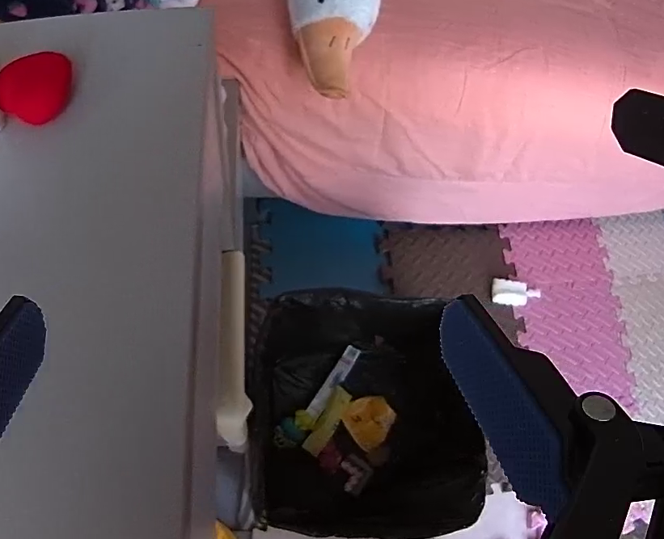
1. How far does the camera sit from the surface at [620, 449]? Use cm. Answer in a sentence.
That's 6.8cm.
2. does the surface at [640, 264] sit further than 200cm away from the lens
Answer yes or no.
no
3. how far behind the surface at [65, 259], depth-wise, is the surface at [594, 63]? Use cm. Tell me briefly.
Something like 56.5cm.
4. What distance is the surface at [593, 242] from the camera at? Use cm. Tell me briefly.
Looks like 112.1cm.
